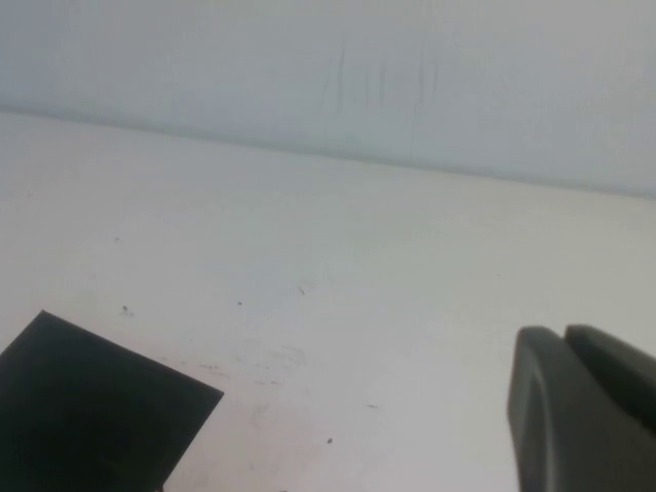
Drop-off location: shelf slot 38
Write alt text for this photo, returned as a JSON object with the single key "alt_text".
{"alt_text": "Pale, speckled surface against a light wall, with a black angular object in one corner and a dark blurry shape in another."}

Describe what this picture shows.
A pale, mostly bare surface with small dark specks and faint smudges meets a light wall, with a flat-looking black object at the lower left and a dark, blurry shape, probably part of the gripper, at the lower right.

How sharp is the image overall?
Slightly soft and hazy

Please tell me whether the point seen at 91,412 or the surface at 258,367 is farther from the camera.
the surface at 258,367

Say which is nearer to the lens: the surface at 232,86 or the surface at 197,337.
the surface at 197,337

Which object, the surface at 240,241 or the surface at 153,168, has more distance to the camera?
the surface at 153,168

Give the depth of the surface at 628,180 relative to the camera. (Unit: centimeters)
76.4 centimeters

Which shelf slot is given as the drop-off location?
Slot 38

